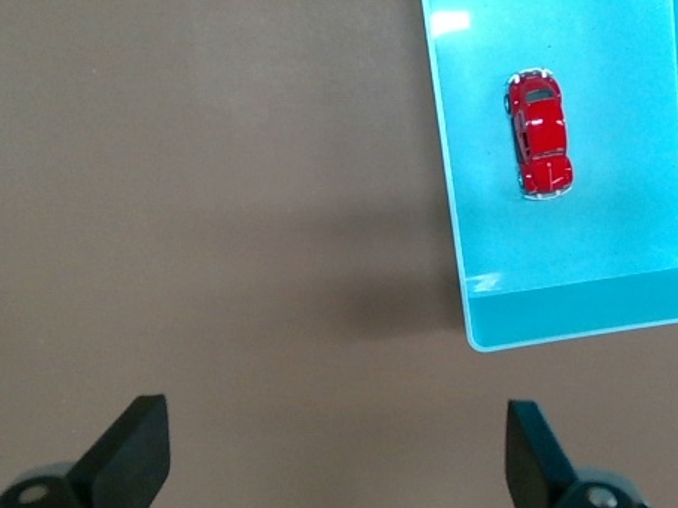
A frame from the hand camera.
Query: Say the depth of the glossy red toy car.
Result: 49.2 centimeters
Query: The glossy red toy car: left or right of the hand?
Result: right
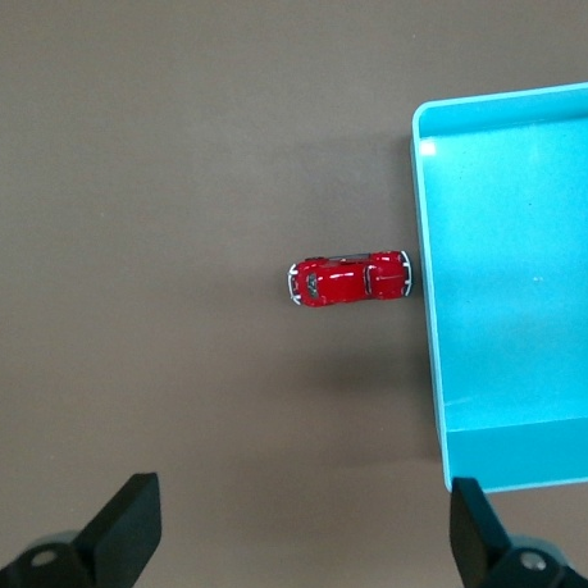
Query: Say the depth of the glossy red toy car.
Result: 45.1 centimeters
